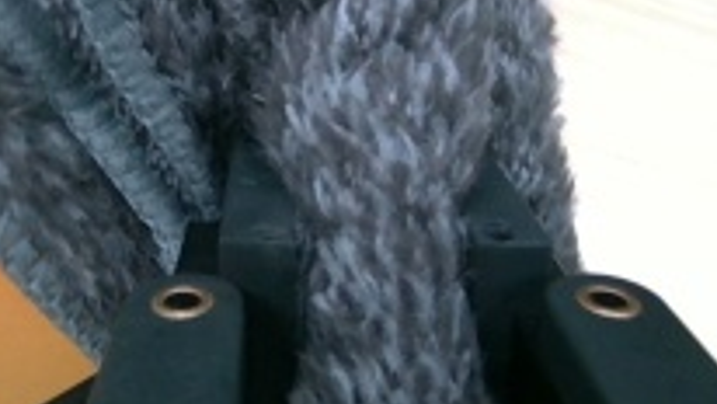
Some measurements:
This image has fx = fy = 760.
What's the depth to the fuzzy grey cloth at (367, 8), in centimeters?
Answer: 7.8 centimeters
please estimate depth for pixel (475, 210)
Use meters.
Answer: 0.082 meters
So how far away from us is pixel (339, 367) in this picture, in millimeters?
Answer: 75 millimeters
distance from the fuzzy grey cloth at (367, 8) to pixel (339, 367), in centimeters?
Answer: 3.6 centimeters
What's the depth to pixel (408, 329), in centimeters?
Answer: 7.5 centimeters
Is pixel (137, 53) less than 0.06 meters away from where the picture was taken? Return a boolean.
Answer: False
